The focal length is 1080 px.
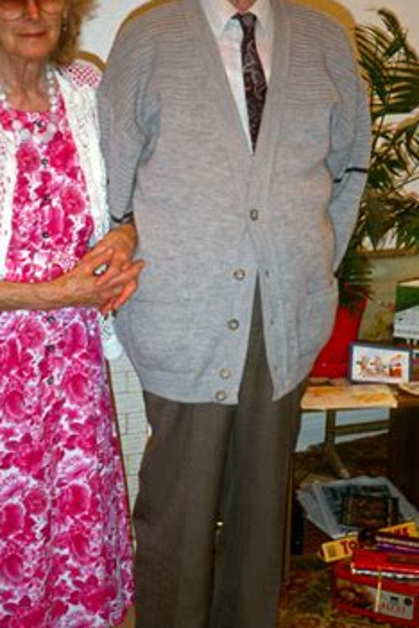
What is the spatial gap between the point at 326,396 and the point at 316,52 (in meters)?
1.19

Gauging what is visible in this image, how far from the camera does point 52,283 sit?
5.79 feet

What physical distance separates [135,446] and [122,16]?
101 centimetres

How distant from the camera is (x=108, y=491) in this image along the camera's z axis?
6.56 ft

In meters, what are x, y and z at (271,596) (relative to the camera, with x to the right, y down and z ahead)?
(0.12, 0.57, 2.14)

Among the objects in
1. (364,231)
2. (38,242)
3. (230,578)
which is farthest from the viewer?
(364,231)

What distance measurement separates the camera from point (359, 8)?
3.65 m

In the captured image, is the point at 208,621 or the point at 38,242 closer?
the point at 38,242

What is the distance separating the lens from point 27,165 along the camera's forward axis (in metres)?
1.79

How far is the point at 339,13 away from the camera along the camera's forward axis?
141 inches

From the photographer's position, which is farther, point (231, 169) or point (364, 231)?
point (364, 231)

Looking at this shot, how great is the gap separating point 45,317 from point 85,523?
389mm

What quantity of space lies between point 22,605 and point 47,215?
0.70m

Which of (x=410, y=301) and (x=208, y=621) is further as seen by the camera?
(x=410, y=301)

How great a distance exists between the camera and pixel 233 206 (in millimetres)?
1839

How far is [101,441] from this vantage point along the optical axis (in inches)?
76.8

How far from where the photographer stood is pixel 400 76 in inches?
124

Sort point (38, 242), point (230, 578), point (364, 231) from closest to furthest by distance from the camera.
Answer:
point (38, 242) → point (230, 578) → point (364, 231)

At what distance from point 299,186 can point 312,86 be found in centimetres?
18

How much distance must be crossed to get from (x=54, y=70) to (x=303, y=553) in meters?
1.74

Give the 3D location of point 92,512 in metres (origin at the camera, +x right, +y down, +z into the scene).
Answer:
(-0.21, 0.36, 1.94)

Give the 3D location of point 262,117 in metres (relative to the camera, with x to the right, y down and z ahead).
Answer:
(0.09, -0.34, 1.87)

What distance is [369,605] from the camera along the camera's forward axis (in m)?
2.76
